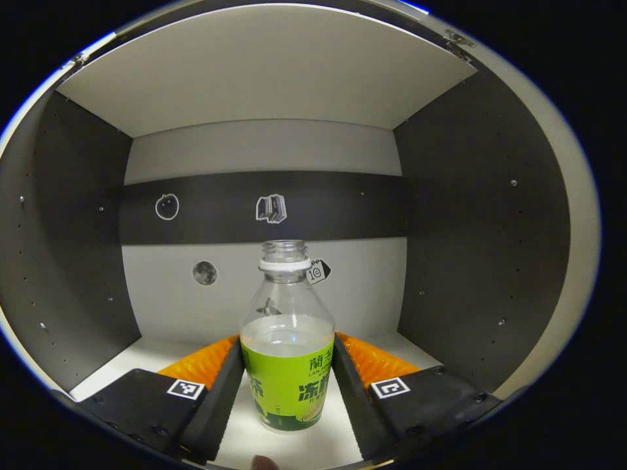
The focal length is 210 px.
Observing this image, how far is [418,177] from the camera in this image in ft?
0.98

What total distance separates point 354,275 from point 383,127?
1.028 feet

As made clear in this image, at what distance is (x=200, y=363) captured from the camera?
0.09 metres

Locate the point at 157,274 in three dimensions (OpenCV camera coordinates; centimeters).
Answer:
(-24.8, 7.3, 26.2)

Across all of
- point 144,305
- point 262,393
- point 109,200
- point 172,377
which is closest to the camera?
point 172,377

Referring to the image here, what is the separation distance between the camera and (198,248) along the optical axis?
0.28 m

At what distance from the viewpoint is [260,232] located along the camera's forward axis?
29.4cm

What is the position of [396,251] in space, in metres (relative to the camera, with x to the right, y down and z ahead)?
(0.146, 0.032, 0.342)

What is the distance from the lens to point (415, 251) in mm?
321

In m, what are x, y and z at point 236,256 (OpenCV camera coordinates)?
(-0.113, 0.037, 0.289)

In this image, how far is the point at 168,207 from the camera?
0.863ft

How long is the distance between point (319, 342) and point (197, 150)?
0.34m

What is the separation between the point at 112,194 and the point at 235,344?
0.33 meters

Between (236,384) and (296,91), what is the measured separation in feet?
1.18

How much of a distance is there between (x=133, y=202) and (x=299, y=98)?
326 mm

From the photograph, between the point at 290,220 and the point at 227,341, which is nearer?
the point at 227,341

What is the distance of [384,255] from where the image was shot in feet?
1.11

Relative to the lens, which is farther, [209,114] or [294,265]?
[209,114]

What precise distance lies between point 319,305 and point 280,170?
0.804 feet

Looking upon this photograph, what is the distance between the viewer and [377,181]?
33.0cm

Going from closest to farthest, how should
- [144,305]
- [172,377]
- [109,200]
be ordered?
[172,377], [109,200], [144,305]

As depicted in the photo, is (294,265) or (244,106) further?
(244,106)

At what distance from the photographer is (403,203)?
1.120 ft
